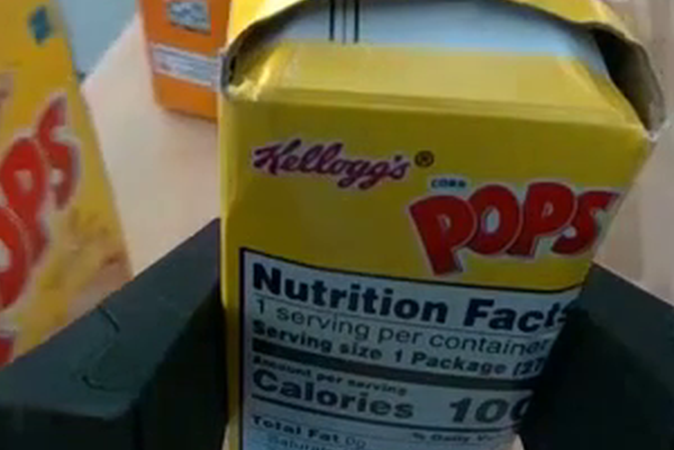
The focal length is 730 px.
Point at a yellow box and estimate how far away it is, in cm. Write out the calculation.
Pixel: (443, 111)
Edge pixels: (223, 157), (645, 157)
Size in the image = 645 − 223 = 422 px
Actual size ≈ 3.7 cm
Depth = focal length × actual size ÷ size in the image = 730 × 3.7 ÷ 422 = 6.4 cm
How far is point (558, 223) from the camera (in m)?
0.066
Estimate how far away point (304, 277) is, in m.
0.072
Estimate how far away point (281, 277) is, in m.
0.073
